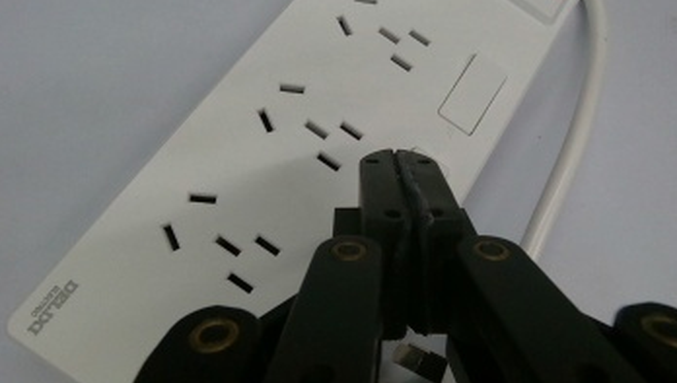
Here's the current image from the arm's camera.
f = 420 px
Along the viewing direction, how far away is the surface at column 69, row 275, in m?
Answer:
It's roughly 0.117 meters from the lens.
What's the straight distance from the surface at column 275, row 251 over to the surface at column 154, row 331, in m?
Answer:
The distance is about 0.037 meters.
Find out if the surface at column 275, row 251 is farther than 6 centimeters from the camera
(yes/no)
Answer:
Yes
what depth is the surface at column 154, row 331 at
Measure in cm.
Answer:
11.6 centimeters or so.
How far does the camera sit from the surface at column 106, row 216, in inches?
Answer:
I'd say 4.8 inches.
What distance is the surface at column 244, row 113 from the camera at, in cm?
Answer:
13.3 centimeters, roughly.
